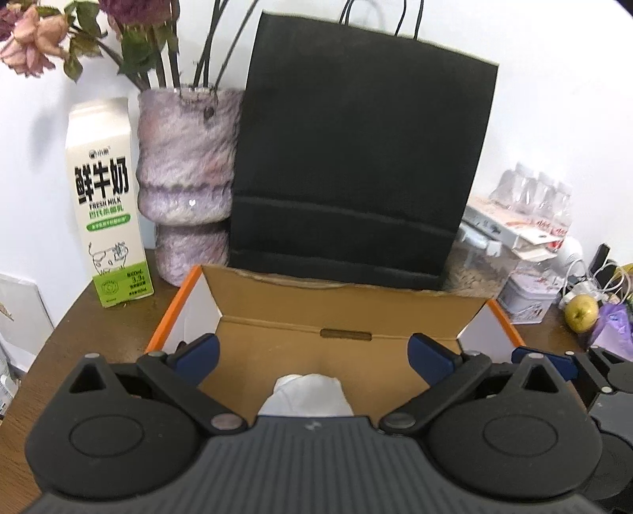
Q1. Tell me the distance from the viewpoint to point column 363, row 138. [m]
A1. 0.272 m

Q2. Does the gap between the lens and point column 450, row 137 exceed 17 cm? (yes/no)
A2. Yes

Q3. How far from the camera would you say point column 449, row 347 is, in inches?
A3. 12.6 in

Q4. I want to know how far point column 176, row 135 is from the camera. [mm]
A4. 243 mm

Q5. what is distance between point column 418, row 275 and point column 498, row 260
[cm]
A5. 11.7 cm

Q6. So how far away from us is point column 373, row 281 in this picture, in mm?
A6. 346 mm

